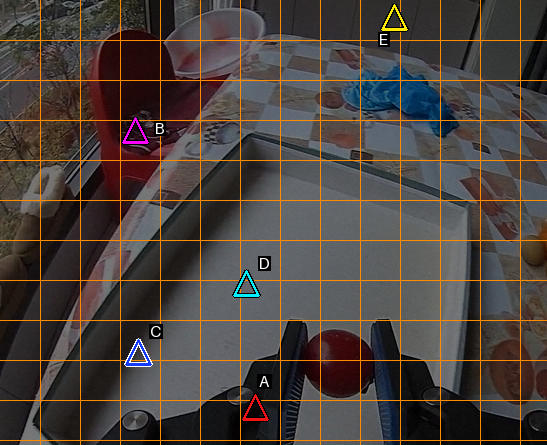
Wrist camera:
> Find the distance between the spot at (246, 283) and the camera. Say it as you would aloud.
Twenty-four centimetres.
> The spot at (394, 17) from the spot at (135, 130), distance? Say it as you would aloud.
One hundred twenty-six centimetres.
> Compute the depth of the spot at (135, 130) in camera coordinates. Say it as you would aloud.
Eighty-five centimetres.
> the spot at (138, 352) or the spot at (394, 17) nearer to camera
The spot at (138, 352).
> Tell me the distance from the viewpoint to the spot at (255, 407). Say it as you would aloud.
Eight centimetres.
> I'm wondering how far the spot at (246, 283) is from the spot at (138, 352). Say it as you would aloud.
Nine centimetres.
